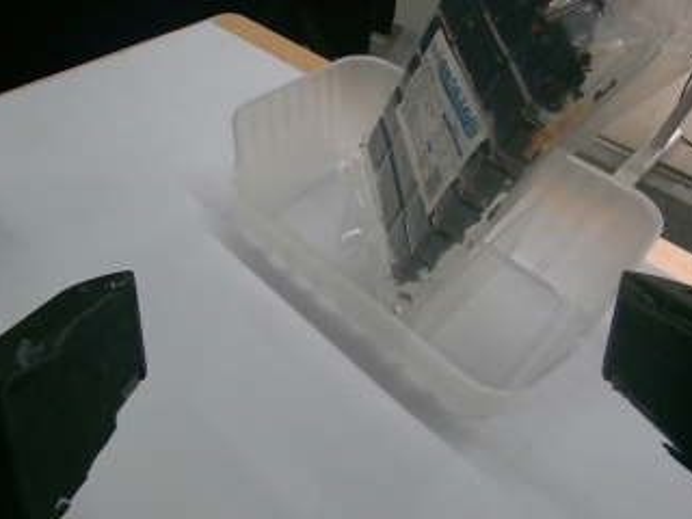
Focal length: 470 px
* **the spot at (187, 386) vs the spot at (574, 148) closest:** The spot at (574, 148)
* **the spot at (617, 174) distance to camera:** 1395 mm
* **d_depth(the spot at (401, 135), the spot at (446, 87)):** 50 mm
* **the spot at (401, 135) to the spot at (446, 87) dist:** 55 mm
